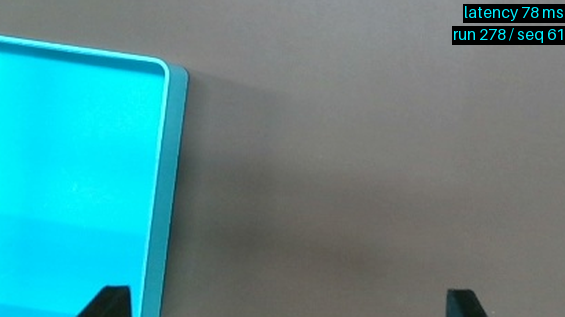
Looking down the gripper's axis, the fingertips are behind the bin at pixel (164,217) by 399 mm.
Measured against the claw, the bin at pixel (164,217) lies left.
